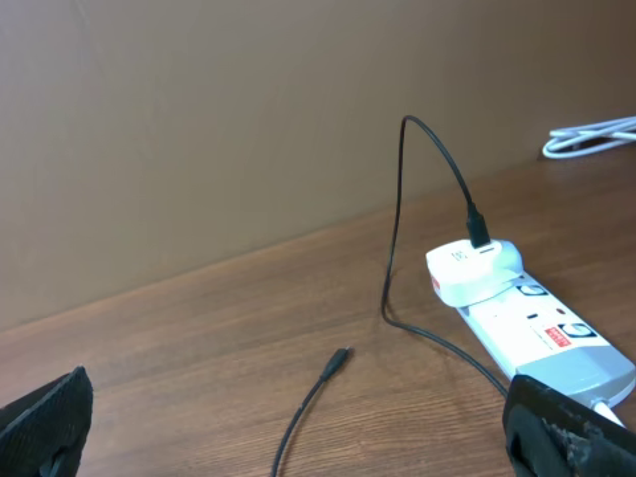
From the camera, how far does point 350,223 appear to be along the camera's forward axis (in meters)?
0.621

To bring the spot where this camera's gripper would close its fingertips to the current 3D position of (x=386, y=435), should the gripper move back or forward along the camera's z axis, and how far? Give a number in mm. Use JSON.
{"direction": "forward", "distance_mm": 204}

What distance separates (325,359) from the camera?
15.17 inches

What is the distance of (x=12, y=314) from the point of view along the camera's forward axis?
0.669 meters

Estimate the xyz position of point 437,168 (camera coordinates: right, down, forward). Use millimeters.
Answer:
(166, -97, 605)

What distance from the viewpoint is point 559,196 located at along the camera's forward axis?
1.648 ft

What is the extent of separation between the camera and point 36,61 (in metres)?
0.513

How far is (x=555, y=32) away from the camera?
53.7 cm

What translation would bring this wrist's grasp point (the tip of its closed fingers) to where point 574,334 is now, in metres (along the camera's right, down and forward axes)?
(0.177, 0.030, 0.201)

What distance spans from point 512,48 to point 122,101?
1.632ft

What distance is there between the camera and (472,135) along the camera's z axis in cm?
58.7

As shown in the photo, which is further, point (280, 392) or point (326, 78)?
point (326, 78)

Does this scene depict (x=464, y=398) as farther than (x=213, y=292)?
No

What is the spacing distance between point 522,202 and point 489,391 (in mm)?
290

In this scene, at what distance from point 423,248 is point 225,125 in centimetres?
29.7

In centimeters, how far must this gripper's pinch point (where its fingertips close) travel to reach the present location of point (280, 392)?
28.8

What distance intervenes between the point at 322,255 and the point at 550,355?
0.318 meters

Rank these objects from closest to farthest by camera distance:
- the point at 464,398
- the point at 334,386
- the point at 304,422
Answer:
the point at 464,398 < the point at 304,422 < the point at 334,386

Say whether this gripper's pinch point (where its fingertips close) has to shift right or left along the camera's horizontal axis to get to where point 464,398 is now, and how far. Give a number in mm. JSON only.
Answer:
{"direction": "right", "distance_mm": 107}

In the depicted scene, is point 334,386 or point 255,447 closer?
point 255,447

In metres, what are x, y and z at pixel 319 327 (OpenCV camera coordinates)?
(0.001, 0.089, 0.428)

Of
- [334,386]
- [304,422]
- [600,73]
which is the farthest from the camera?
[600,73]

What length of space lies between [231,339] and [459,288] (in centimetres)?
24.4

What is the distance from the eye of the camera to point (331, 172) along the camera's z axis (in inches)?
23.55

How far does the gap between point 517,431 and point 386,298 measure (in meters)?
0.346

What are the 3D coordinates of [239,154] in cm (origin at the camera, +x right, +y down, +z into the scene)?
(-10.8, -11.4, 57.9)

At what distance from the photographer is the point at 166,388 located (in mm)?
419
